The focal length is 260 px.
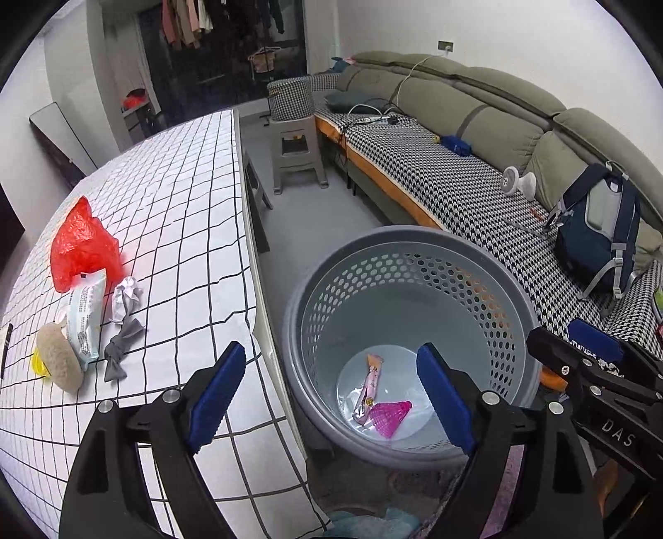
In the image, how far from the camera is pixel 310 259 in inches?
49.34

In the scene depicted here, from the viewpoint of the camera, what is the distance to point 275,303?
43.05 inches

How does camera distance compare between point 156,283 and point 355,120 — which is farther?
point 355,120

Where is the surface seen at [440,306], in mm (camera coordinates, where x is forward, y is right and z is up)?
(352, 161, -42)

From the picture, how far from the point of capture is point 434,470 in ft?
0.446

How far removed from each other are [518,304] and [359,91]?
236.0cm

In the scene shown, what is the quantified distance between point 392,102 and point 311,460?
6.625 feet

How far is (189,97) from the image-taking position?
2443 mm

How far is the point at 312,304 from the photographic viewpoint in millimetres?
266

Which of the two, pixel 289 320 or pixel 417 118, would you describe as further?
pixel 417 118

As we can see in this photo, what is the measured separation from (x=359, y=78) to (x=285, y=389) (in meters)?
2.603

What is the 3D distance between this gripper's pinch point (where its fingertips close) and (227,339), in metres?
0.103

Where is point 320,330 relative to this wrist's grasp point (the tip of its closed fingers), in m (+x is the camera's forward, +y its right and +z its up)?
(0.177, -0.013, -0.030)

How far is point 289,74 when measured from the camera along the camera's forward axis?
2.723 m

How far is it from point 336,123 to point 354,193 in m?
0.475

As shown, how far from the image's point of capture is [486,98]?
3.237ft

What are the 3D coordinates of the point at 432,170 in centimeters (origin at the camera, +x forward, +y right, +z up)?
(89.9, 40.2, 42.9)

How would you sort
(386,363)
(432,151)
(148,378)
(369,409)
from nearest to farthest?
(148,378) < (369,409) < (386,363) < (432,151)

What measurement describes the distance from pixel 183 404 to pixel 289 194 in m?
1.698

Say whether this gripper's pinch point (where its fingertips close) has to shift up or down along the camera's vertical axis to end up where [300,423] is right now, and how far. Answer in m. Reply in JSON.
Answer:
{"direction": "down", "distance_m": 0.079}

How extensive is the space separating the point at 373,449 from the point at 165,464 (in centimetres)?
15.2

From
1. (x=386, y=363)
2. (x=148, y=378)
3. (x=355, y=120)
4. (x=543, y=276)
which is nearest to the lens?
(x=148, y=378)

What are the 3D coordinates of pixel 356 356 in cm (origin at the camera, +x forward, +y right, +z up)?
(44.8, 4.4, -14.4)

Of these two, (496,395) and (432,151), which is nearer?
(496,395)

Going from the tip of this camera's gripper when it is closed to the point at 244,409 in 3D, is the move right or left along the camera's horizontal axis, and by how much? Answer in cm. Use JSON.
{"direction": "left", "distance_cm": 6.0}

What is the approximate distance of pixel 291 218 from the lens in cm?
146.7

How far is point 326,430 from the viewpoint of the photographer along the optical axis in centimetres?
16.4
